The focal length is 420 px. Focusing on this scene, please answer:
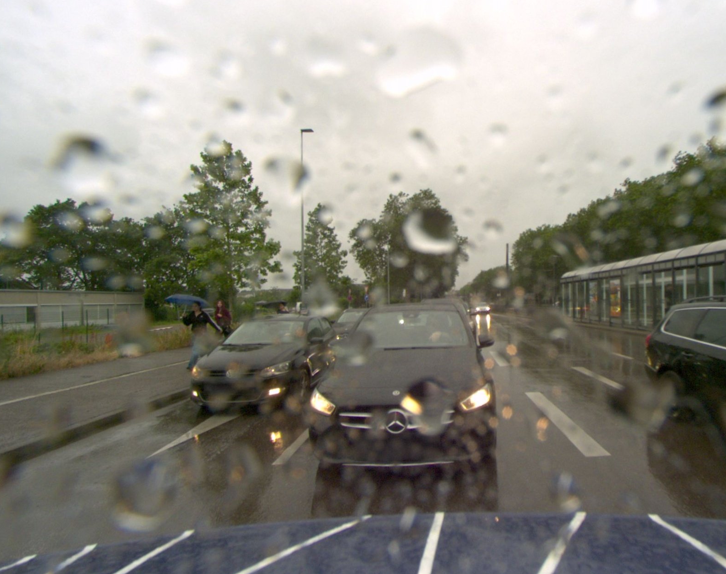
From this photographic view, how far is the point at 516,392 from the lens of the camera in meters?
7.11

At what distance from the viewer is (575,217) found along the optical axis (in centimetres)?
5991

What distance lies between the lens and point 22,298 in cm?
4601

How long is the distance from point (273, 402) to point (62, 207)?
70.3 metres

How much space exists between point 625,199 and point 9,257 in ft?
270

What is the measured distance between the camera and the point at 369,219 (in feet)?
200

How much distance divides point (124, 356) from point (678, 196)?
39909 millimetres

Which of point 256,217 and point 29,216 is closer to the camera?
point 256,217

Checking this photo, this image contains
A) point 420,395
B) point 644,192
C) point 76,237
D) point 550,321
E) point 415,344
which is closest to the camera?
point 420,395

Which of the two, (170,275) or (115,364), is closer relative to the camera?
(115,364)

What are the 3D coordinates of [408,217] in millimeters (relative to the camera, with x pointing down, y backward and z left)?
(-9851, -59436, -7063)

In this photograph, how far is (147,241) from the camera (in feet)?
222

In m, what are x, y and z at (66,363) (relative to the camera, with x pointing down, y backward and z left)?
(1.82, -11.19, 6.67)

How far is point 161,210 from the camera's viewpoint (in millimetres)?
66449

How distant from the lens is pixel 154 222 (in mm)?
62885

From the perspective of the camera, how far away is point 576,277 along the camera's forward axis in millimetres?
23359

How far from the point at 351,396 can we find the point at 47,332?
44848 mm

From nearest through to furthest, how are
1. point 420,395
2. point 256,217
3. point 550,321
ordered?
point 420,395, point 256,217, point 550,321

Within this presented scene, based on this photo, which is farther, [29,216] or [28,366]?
[29,216]

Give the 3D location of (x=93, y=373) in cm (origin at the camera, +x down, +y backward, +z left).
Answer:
(203, -1105, 606)

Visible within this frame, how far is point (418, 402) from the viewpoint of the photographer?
343 centimetres

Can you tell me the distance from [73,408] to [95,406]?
314 millimetres

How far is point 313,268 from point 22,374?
22.4m
